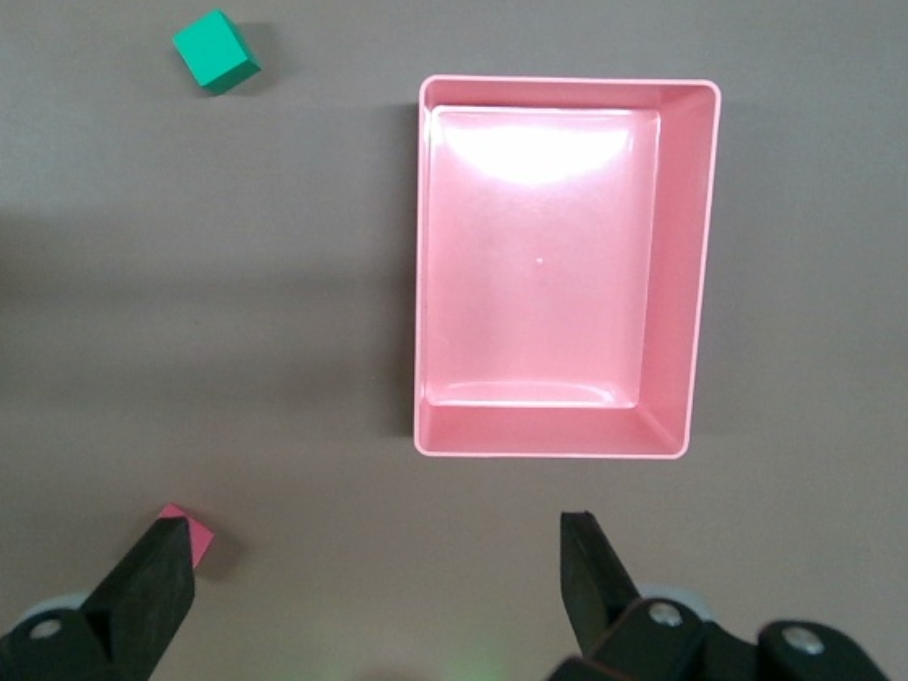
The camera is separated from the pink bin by 603 millimetres.
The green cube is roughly 54 millimetres across.
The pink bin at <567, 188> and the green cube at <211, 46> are 348 millimetres apart.
